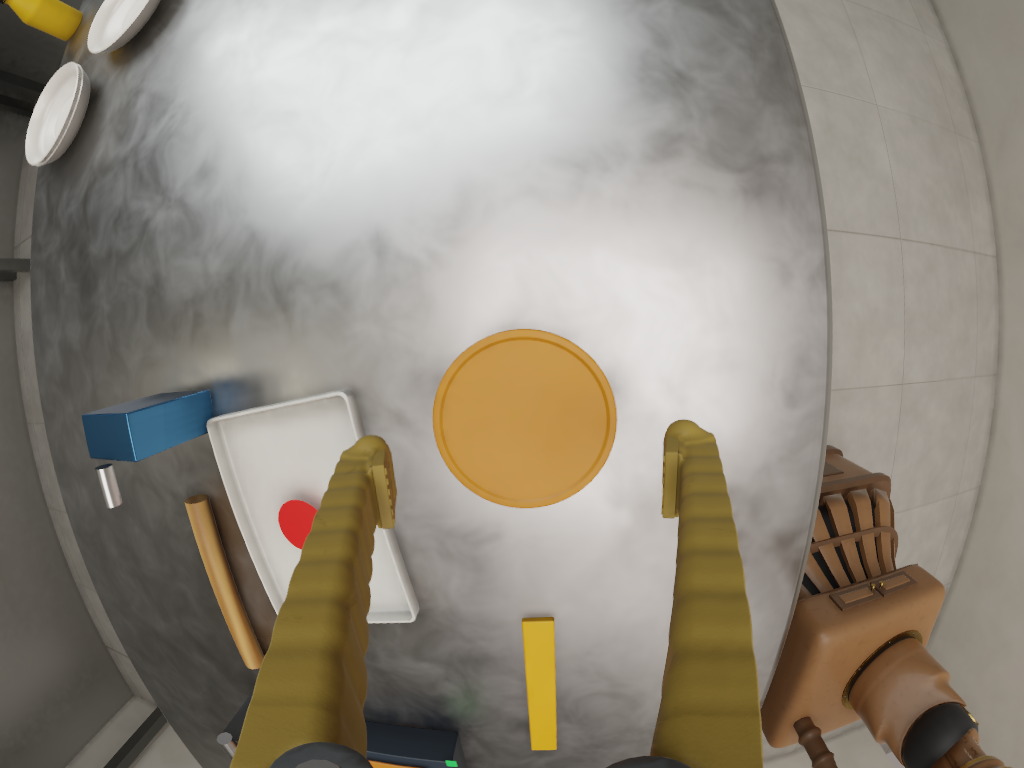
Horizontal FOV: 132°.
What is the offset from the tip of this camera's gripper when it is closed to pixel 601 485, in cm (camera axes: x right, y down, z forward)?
(6.5, 4.0, 11.9)

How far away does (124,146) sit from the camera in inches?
12.75

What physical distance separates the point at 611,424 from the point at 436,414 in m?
0.12

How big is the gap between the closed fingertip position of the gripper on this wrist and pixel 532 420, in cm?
6.7

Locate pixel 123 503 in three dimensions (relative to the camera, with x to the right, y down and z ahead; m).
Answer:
(-0.491, 0.151, 0.395)

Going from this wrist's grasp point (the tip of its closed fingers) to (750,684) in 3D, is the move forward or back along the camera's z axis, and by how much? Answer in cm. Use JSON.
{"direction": "back", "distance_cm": 17.2}

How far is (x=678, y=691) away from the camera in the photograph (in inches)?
2.41

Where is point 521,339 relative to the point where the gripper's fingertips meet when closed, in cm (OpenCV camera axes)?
(-0.2, -7.1, 5.6)

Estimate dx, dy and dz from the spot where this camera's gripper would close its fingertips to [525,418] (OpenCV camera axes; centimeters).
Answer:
(0.1, -2.0, 6.4)

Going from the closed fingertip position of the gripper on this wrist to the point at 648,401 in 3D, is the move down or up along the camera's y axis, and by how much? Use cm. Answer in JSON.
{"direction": "up", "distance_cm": 2.9}

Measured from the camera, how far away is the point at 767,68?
280 millimetres

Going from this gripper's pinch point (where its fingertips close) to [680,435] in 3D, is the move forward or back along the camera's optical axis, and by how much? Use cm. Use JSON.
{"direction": "back", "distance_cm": 2.8}

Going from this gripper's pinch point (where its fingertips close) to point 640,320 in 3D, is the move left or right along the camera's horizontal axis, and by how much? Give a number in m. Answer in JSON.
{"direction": "right", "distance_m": 0.090}

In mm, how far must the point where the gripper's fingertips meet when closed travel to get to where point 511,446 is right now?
68

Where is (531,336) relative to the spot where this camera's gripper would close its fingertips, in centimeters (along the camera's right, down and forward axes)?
(0.5, -7.3, 5.4)

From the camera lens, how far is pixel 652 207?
0.31 meters

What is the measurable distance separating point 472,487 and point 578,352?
0.12 m

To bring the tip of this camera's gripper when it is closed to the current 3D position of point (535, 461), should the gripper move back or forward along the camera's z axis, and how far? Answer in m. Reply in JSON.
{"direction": "forward", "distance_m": 0.069}

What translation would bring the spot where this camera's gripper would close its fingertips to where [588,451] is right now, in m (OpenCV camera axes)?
(0.044, 0.003, 0.065)

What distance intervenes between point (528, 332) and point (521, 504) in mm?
119
